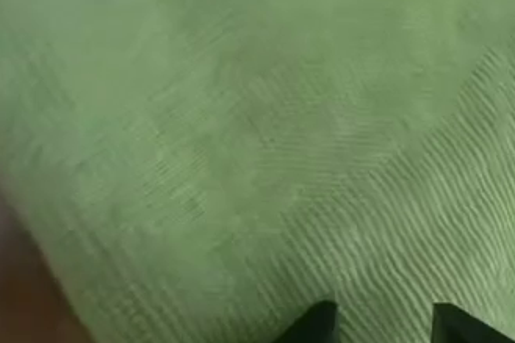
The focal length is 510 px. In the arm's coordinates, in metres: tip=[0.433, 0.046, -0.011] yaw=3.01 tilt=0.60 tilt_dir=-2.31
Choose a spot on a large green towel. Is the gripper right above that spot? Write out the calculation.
Large green towel: at (280, 132)
Spot straight below the gripper: (383, 324)
Gap right in the picture ≈ -0.023 m
Gap up in the picture ≈ 0.038 m
Picture right, in the arm's axes = (cos(yaw), sin(yaw)) = (cos(3.01), sin(3.01)) = (-0.991, 0.131)
Picture up, in the arm's axes = (-sin(yaw), cos(yaw)) = (-0.131, -0.991)
Move = gap right × picture right + gap up × picture up = -0.023 × (-0.991, 0.131) + 0.038 × (-0.131, -0.991) = (0.018, -0.041) m
New position = tip + move = (0.433, 0.046) + (0.018, -0.041) = (0.451, 0.005) m
Distance to move = √(0.018² + (-0.041)²) = 0.045 m
Lined up (within 0.02 m)? 0.045 ≥ 0.02, so no
